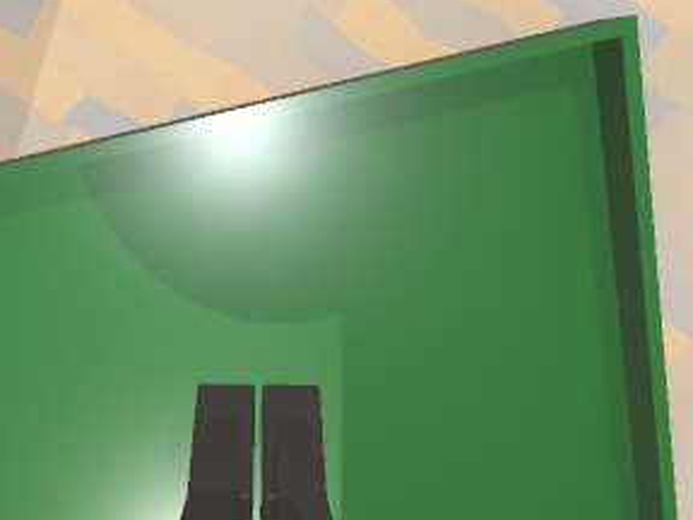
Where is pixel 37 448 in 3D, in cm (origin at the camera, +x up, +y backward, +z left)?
(-3.9, -16.3, 6.4)

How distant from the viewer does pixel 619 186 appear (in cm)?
15.9

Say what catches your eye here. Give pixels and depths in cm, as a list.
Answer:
- tray (275, 251): 16.0 cm

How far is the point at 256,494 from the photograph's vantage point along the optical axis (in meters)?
0.171

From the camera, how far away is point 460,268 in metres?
0.165

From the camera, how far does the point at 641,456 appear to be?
0.575 ft

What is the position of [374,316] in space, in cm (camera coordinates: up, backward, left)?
(-1.2, -16.5, -0.5)

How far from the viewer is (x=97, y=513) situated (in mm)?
168

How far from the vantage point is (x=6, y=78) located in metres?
0.149

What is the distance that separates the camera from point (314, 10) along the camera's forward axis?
0.154 meters

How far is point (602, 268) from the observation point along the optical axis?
0.555 ft
